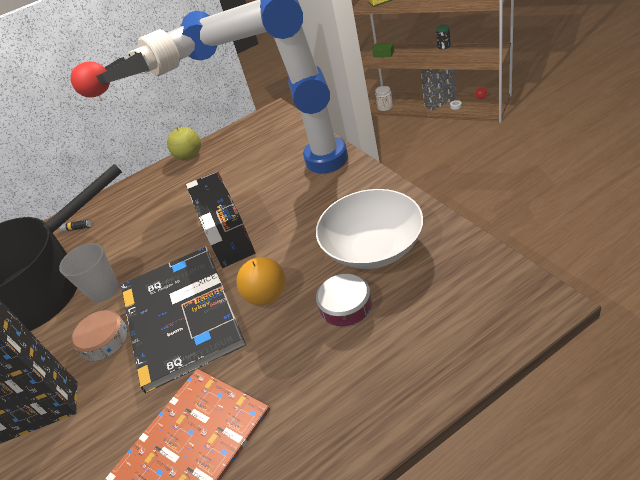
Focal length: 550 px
The camera sees the bowl located at (369, 228) at a depth of 98.9 cm.
Measured from the camera, the cup located at (93, 279) is 96.3 cm away.
In terms of distance to the camera, between the box located at (220, 219) and pixel (108, 229) the larger belongs to pixel (108, 229).
From the viewpoint of this photo, the can located at (344, 300) is 84.1 cm away.
